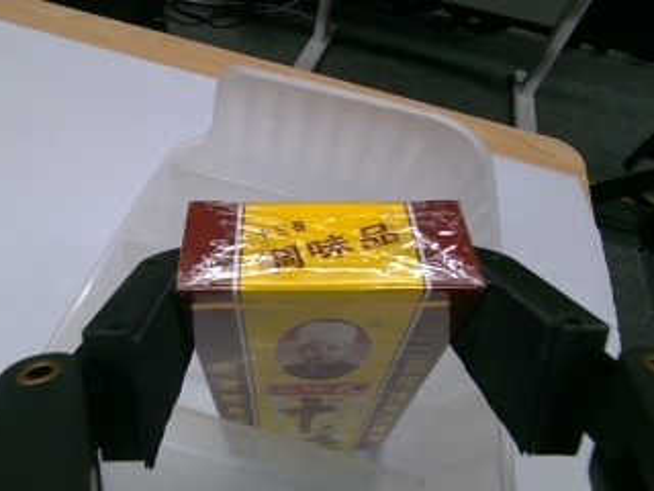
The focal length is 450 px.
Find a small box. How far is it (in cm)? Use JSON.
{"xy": [330, 289], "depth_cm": 8.0}
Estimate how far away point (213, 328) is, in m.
0.088
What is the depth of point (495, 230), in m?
0.172
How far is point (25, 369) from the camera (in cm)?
6.3
